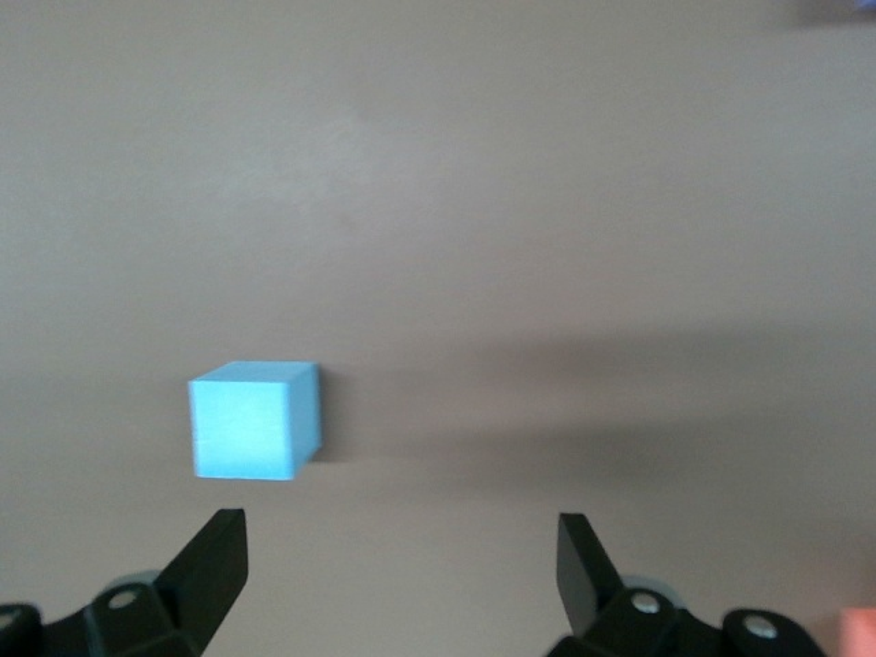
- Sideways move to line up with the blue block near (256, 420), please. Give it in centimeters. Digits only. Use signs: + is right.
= -9.7
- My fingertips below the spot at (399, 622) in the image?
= no
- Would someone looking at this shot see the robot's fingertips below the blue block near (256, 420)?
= yes
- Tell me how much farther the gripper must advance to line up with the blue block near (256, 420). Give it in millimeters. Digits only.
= 148
